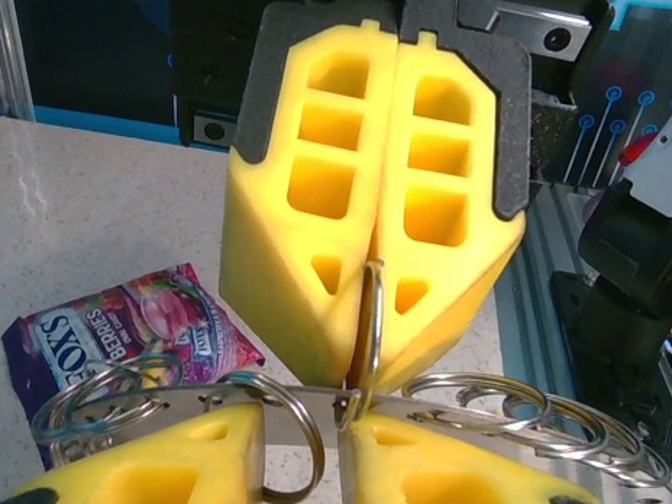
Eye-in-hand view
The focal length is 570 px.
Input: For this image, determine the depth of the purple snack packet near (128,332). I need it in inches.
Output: 16
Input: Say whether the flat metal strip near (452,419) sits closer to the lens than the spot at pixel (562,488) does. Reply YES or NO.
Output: NO
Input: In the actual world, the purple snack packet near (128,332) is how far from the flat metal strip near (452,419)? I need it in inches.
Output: 14
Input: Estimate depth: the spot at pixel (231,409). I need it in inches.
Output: 3
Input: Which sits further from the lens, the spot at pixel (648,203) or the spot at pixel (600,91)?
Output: spot at pixel (600,91)
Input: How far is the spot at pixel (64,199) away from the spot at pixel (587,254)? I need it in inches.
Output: 20
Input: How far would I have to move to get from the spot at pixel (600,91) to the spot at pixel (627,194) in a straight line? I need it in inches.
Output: 12
